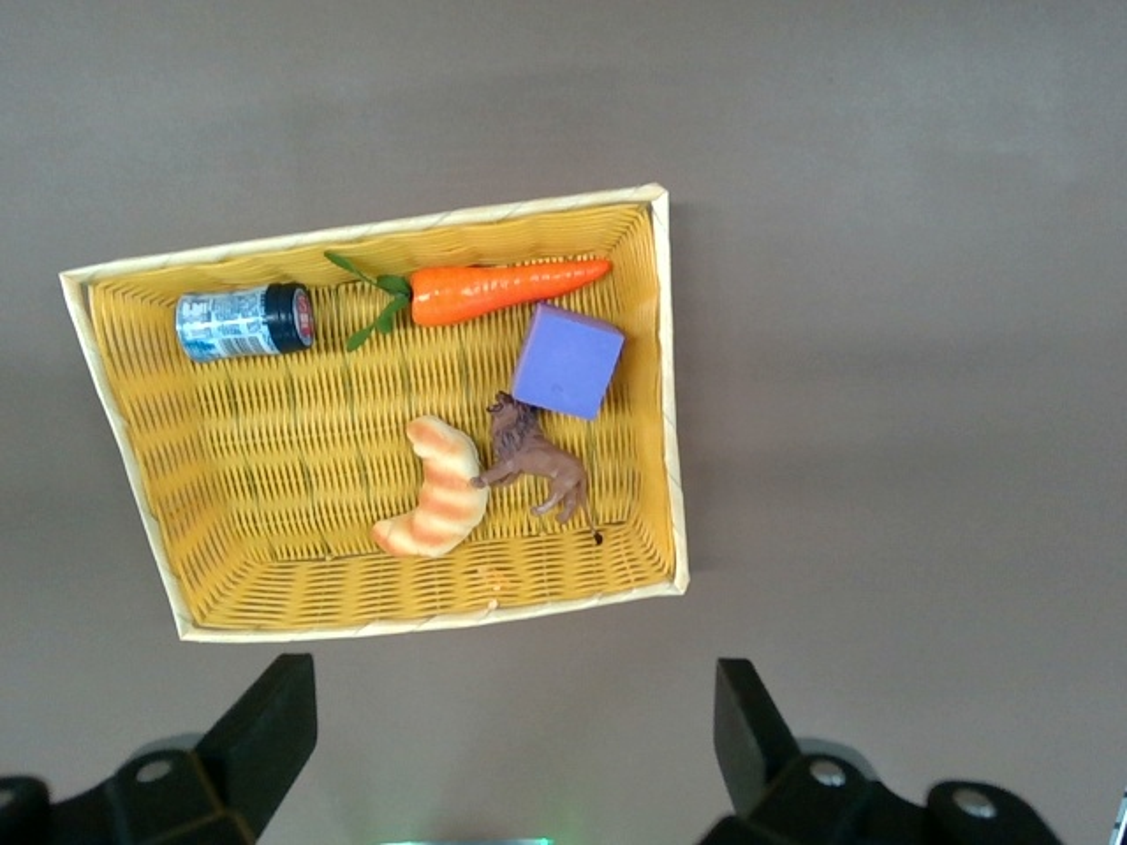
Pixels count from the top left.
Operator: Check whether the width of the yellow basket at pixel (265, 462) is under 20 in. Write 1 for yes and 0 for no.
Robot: 1
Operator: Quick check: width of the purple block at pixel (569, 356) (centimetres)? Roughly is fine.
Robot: around 6 cm
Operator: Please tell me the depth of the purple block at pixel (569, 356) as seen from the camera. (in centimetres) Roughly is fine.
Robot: around 46 cm
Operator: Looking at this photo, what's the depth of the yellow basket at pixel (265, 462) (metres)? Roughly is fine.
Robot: around 0.53 m
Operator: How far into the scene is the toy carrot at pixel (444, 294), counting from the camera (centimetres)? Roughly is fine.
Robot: around 47 cm
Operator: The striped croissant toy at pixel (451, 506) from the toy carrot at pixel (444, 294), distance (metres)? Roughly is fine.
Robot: around 0.16 m
